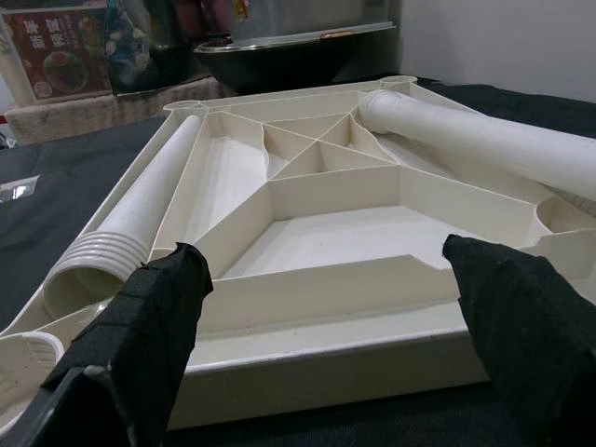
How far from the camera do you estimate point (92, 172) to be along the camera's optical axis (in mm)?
414

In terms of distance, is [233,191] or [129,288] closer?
[129,288]

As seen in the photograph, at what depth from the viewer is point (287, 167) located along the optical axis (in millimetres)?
296

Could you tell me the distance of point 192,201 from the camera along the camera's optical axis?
30.2 centimetres

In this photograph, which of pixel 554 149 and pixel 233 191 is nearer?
pixel 554 149

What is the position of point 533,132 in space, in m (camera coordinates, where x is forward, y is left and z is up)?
(0.229, -0.138, 0.053)

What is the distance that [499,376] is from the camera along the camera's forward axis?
0.256ft

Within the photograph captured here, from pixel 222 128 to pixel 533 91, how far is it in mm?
430

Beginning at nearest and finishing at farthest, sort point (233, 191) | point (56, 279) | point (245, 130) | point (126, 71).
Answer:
point (56, 279), point (233, 191), point (245, 130), point (126, 71)

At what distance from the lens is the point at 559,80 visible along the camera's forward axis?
0.498m

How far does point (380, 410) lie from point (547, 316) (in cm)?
10.1

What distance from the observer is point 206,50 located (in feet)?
2.379

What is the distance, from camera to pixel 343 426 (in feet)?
0.467

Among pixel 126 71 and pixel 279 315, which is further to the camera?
pixel 126 71

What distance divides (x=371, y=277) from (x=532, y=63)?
51.0 cm

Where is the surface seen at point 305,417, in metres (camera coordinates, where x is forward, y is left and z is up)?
(0.147, -0.001, -0.076)

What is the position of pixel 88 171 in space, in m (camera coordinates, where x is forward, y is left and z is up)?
(0.416, 0.235, 0.053)

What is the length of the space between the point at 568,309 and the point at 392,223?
19.5cm

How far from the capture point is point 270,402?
0.145 metres

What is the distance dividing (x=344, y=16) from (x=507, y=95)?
0.322 metres

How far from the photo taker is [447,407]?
0.146 meters

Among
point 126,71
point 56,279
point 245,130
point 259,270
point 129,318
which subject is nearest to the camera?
point 129,318

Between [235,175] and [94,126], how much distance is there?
27.69 inches
